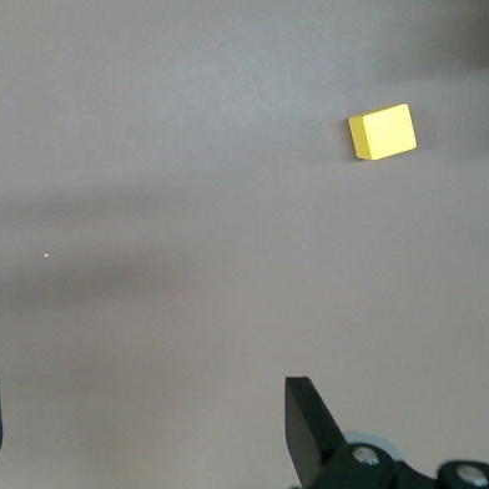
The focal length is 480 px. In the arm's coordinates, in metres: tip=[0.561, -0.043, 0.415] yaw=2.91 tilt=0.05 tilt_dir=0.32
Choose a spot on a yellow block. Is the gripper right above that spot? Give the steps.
Yellow block: pixel (384, 134)
Spot straight below the gripper: (177, 211)
Gap right in the image ≈ 0.224 m
Gap up in the image ≈ 0.088 m
Image right, in the arm's axes = (cos(yaw), sin(yaw)) = (cos(2.91), sin(2.91)) = (-0.973, 0.230)
Image up, in the arm's axes = (-sin(yaw), cos(yaw)) = (-0.230, -0.973)
Move = gap right · image right + gap up · image up = 0.224 · (-0.973, 0.230) + 0.088 · (-0.230, -0.973) = (-0.238, -0.034) m
Target = tip + move = (0.561, -0.043) + (-0.238, -0.034) = (0.323, -0.077) m
Distance to move = √((-0.238)² + (-0.034)²) = 0.240 m
Lined up (within 0.02 m)? 0.240 ≥ 0.02, so no
